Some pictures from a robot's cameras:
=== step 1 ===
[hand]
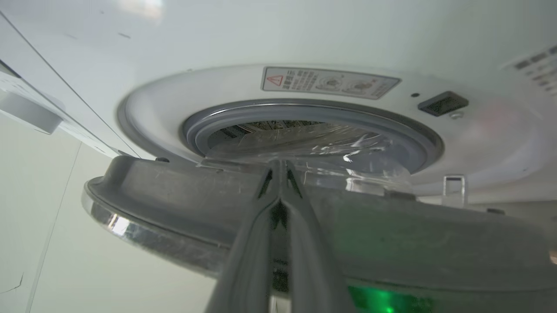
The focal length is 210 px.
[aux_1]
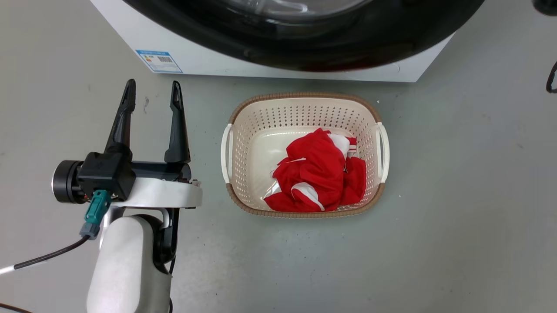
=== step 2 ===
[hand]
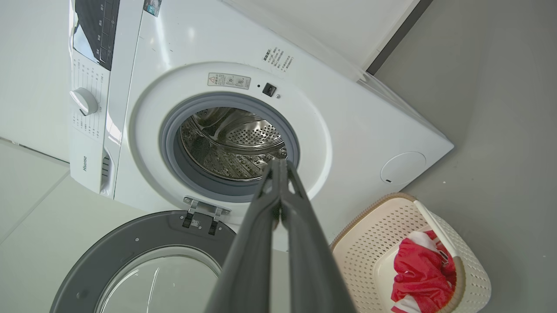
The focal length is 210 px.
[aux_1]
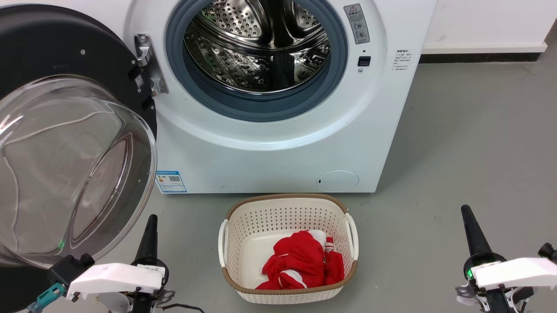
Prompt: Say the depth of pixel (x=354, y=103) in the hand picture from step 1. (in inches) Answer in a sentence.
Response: Along the camera's viewing axis, pixel (x=354, y=103) in the hand picture from step 1 is 6.2 inches out.

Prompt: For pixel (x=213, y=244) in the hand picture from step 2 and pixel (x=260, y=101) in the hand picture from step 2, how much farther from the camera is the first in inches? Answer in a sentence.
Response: Measured from the camera, pixel (x=213, y=244) in the hand picture from step 2 sits behind pixel (x=260, y=101) in the hand picture from step 2 by 5.6 inches.

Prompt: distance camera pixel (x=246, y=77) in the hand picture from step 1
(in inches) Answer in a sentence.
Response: The estimated depth of pixel (x=246, y=77) in the hand picture from step 1 from the camera is 5.4 inches.

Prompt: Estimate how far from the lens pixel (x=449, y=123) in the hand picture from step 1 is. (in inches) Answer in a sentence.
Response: From where the picture was taken, pixel (x=449, y=123) in the hand picture from step 1 is about 6.3 inches away.

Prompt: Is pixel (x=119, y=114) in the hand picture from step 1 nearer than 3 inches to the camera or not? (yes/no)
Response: no

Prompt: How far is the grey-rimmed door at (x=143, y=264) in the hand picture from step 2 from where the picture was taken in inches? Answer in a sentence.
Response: The picture puts the grey-rimmed door at (x=143, y=264) in the hand picture from step 2 at a depth of 19.7 inches.

